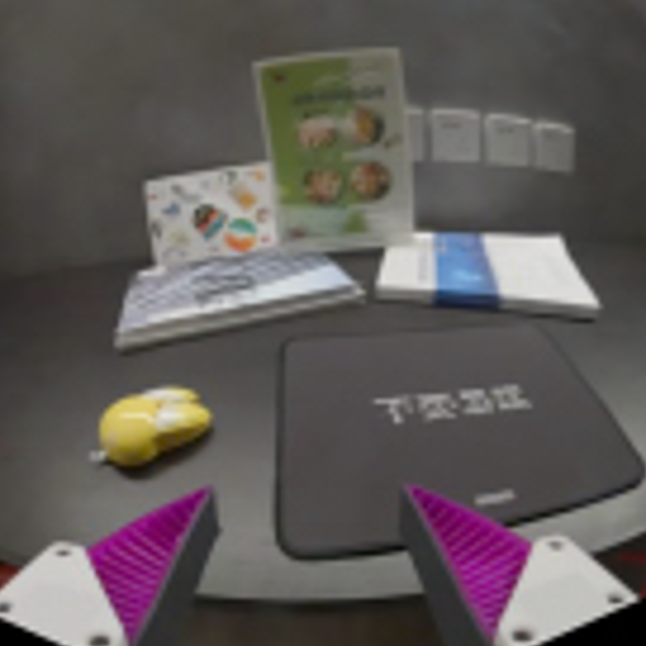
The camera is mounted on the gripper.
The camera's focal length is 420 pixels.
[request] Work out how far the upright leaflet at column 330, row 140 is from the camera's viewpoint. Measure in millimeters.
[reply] 576
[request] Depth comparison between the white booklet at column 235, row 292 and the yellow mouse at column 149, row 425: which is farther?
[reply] white booklet
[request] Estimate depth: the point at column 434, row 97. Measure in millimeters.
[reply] 608
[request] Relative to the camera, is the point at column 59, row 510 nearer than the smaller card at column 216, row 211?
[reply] yes
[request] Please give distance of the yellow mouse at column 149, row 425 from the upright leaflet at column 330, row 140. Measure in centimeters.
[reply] 47.4
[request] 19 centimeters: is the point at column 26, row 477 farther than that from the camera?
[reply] yes
